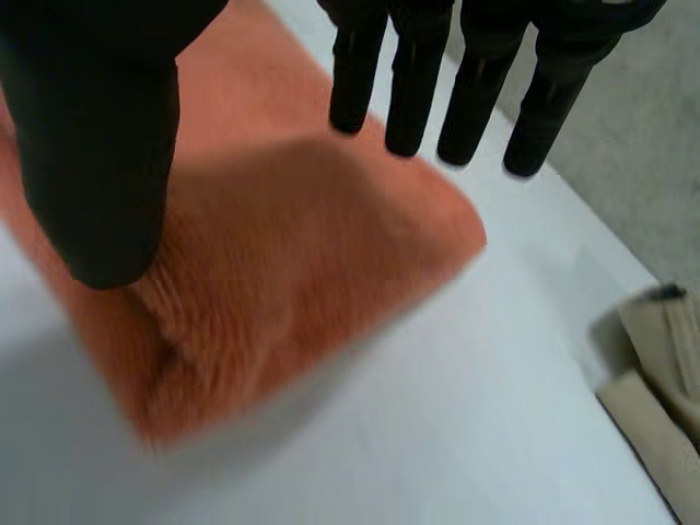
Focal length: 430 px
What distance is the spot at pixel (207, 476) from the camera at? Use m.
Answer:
About 0.125 m.
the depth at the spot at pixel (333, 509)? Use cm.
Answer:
About 13.6 cm.
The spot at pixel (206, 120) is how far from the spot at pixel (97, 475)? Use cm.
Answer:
About 16.5 cm.
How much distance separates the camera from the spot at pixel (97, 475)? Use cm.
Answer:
About 11.1 cm.
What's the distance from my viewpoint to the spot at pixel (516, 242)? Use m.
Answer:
About 0.353 m.
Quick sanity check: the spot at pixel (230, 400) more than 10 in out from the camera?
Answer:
No.
